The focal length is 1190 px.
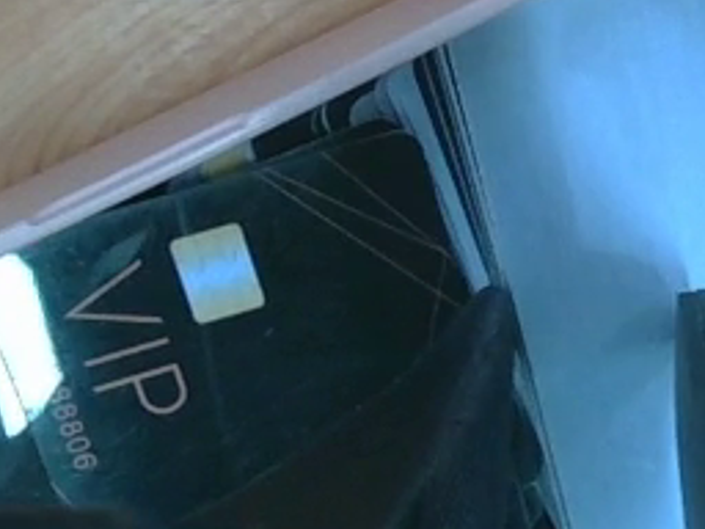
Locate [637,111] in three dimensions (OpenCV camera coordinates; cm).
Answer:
(3.4, -1.8, 13.9)

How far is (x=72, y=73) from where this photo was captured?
17.2cm

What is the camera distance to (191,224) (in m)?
0.140

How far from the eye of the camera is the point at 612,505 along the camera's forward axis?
0.152 m

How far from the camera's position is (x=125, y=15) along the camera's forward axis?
169 mm

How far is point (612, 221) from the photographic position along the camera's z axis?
0.468ft

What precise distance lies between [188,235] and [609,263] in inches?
1.94

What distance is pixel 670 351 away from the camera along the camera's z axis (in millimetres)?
148

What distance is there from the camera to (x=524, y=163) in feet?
0.460

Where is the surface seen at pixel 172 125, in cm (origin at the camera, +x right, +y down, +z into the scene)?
(-2.0, -1.6, 14.1)

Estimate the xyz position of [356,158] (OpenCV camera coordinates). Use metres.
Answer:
(0.001, -0.012, 0.138)

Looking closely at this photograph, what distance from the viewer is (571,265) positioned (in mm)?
144

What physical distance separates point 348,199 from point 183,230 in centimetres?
1.8

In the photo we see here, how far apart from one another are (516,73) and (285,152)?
2.8cm

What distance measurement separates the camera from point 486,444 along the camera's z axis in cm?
11.1

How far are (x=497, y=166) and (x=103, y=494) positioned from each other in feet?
0.195
